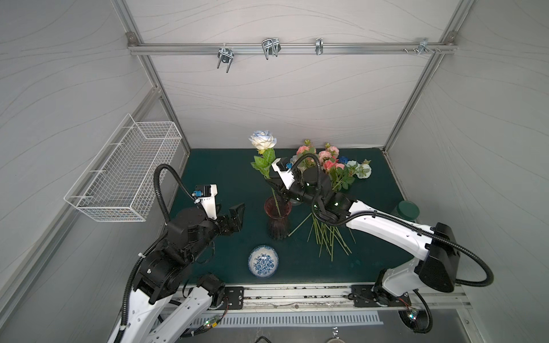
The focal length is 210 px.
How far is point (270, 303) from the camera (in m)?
0.742
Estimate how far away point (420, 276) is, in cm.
47.0
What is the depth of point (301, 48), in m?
0.809
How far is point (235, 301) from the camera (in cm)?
73.9
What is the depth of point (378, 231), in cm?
49.3
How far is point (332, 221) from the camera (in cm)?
54.6
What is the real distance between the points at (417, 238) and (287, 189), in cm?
33.6
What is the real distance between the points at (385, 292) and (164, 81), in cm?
118.1
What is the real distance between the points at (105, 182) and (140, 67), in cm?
51.5
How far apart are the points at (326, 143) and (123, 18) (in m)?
1.027
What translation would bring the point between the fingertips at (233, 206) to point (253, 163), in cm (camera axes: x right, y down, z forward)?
5.8, -13.5, 2.3
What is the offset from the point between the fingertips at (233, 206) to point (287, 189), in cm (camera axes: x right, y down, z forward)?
16.6, -5.5, -1.7
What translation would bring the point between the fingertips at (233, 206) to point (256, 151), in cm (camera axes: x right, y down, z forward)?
7.0, -17.0, -1.4
